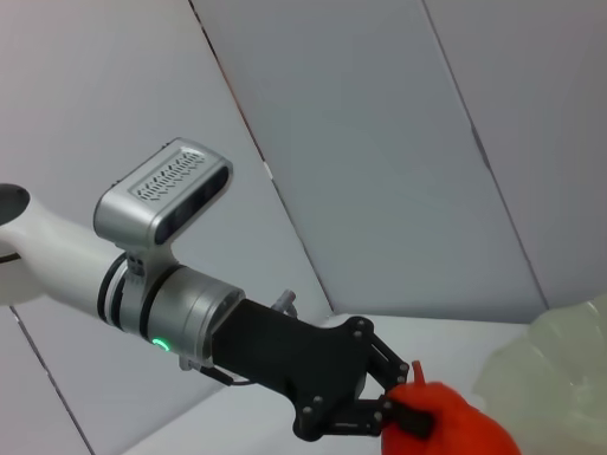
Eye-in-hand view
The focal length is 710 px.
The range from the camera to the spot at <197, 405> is 0.97 m.
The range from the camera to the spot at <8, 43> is 0.89 m.
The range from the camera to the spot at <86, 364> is 0.92 m.
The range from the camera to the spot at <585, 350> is 0.59 m.
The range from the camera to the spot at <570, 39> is 0.60 m.
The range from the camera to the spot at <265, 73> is 0.96 m.
